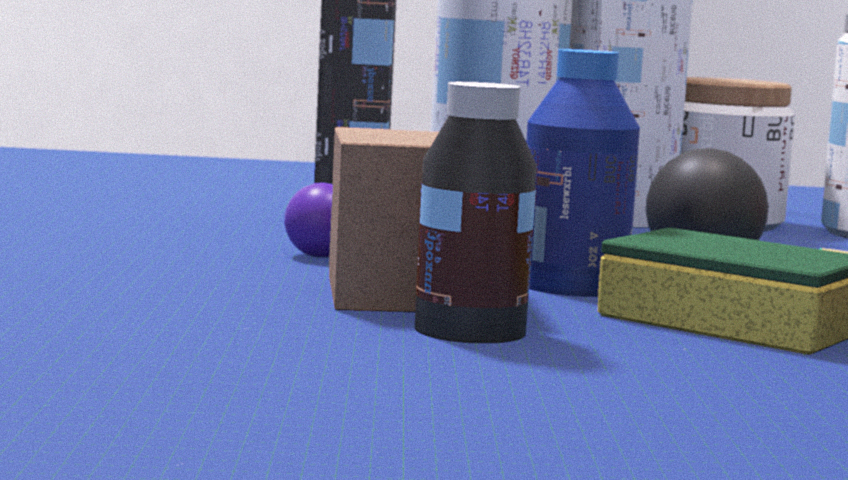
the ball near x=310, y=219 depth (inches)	30.2
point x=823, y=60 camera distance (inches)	158.1
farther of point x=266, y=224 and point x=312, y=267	point x=266, y=224
